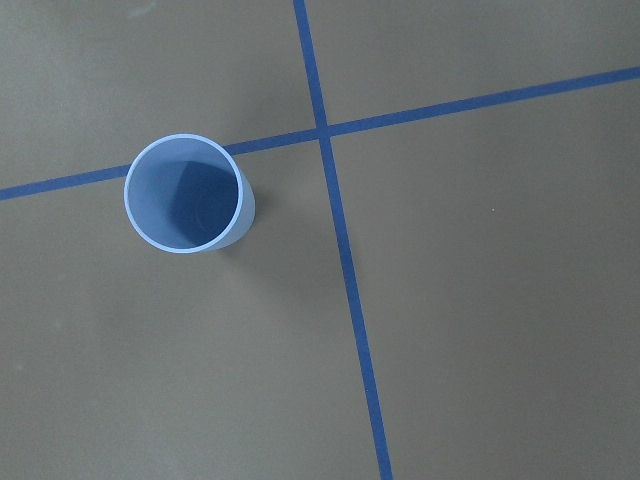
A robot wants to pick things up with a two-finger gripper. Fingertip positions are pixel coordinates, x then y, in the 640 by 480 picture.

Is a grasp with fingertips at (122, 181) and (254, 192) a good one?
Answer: Yes

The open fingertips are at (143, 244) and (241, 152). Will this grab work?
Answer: Yes

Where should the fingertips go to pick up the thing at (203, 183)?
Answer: [[161, 257], [212, 132]]

